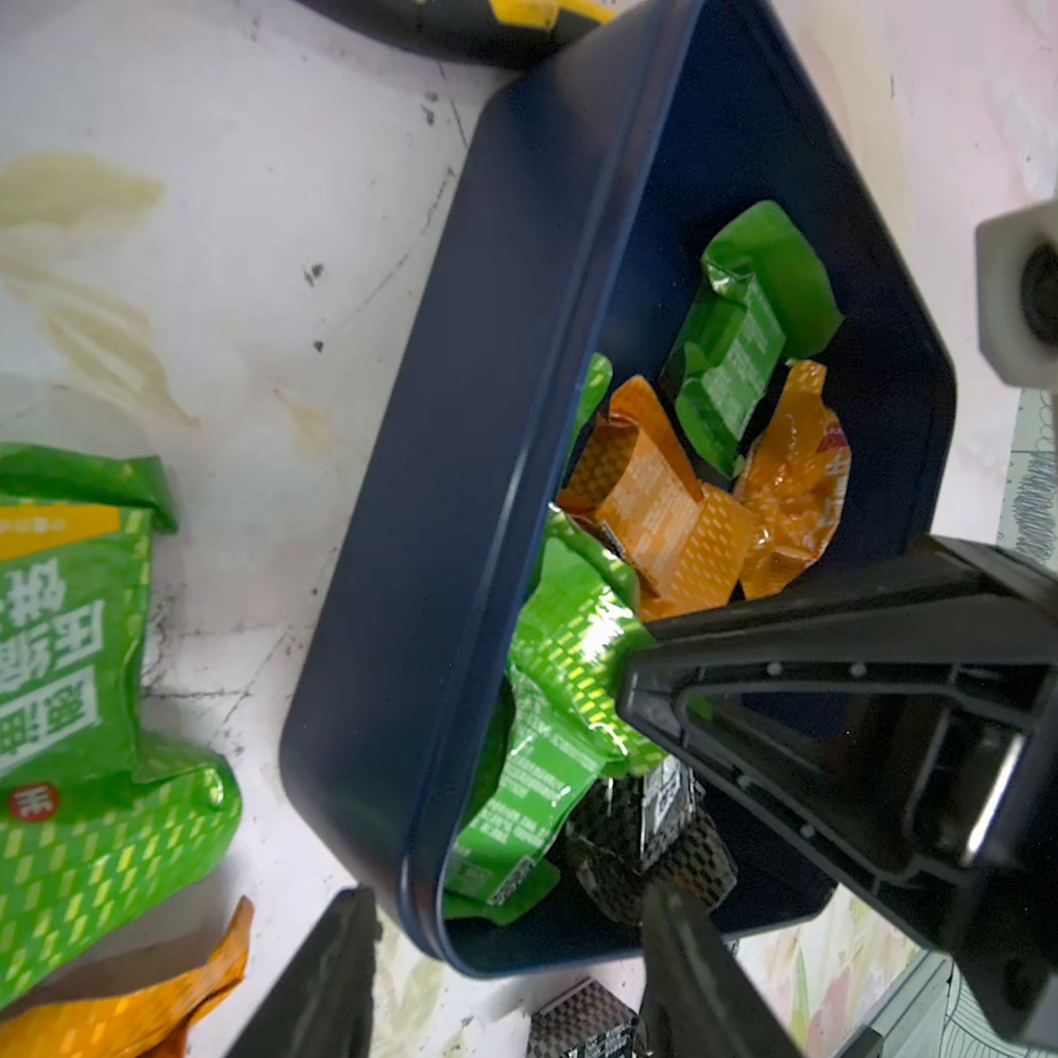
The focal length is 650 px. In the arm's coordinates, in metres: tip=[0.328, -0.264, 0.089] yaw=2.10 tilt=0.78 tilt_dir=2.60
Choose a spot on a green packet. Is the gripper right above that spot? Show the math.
Green packet: at (16, 648)
Spot straight below the gripper: (451, 876)
Error right in the image ≈ -0.052 m
Error up in the image ≈ 0.037 m
Image right, in the arm's axes = (cos(yaw), sin(yaw)) = (cos(2.10), sin(2.10)) = (-0.505, 0.863)
Image up, in the arm's axes = (-sin(yaw), cos(yaw)) = (-0.863, -0.505)
Move = error right * image right + error up * image up = -0.052 * (-0.505, 0.863) + 0.037 * (-0.863, -0.505) = (-0.006, -0.064) m
Goal = tip + move = (0.328, -0.264) + (-0.006, -0.064) = (0.322, -0.328) m
Length of the move = sqrt((-0.006)^2 + (-0.064)^2) = 0.064 m
Lined up (within 0.02 m)? 0.064 >= 0.02, so no
